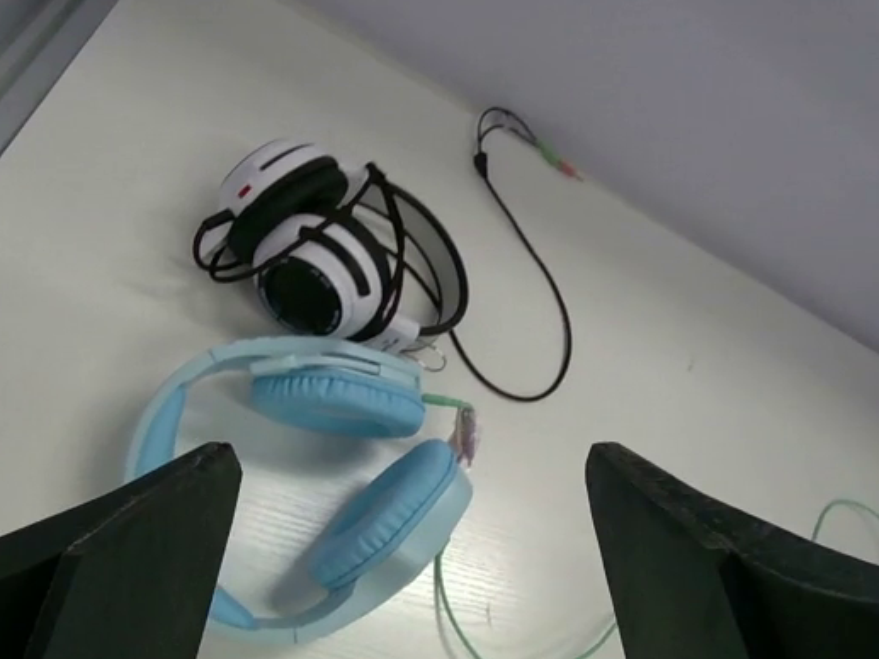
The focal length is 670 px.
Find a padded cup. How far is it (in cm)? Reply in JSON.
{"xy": [371, 525], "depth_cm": 37.9}
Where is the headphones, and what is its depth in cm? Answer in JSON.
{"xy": [318, 384], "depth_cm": 40.2}
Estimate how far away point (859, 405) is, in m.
0.852
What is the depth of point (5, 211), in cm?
44.3
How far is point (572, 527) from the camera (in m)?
0.560
